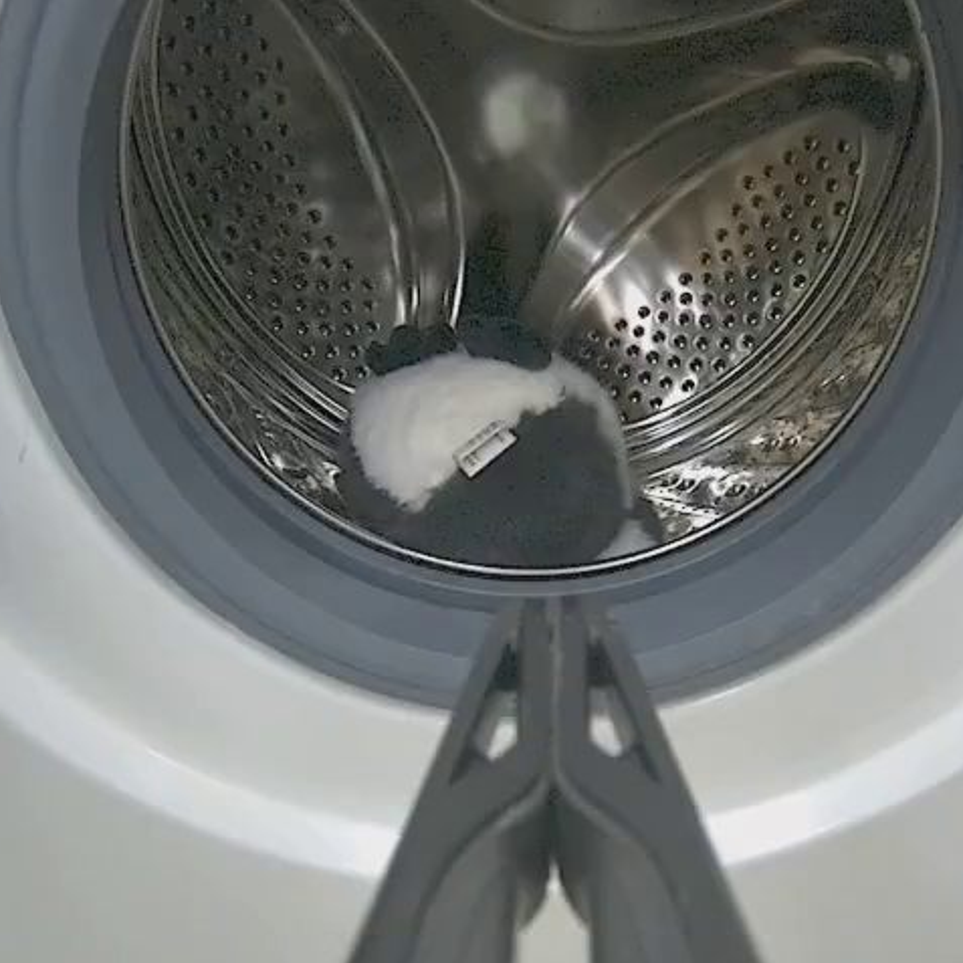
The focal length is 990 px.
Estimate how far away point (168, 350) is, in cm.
39.8
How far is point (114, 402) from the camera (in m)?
0.323
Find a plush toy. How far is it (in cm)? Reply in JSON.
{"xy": [487, 477], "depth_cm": 45.7}
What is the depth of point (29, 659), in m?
0.373
